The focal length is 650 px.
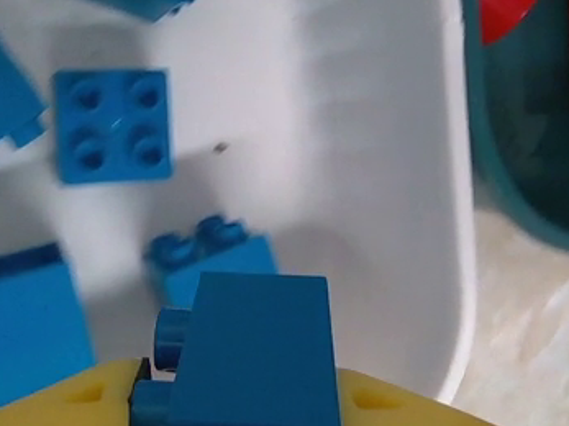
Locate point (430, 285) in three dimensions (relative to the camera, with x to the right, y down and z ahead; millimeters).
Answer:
(39, 20, 181)

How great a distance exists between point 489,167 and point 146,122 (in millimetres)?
93

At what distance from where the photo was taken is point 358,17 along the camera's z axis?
189 mm

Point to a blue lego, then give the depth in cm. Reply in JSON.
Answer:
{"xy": [245, 367], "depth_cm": 7.9}

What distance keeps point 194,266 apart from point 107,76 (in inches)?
2.25

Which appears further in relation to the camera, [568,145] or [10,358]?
[568,145]

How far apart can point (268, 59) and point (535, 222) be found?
0.311ft

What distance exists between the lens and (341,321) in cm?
20.8

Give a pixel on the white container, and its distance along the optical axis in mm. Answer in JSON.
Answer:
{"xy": [420, 63], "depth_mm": 171}

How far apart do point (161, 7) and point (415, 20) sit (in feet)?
0.23

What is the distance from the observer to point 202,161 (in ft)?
0.68

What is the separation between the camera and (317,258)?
0.725ft

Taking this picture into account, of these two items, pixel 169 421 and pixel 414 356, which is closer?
pixel 169 421

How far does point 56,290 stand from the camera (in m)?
0.16

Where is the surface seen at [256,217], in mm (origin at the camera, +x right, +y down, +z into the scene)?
(-10, 1, 215)

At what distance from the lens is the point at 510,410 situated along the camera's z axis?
0.27 m

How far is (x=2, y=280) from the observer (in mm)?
156

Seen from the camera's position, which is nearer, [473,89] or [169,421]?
[169,421]

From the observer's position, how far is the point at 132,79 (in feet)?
0.57
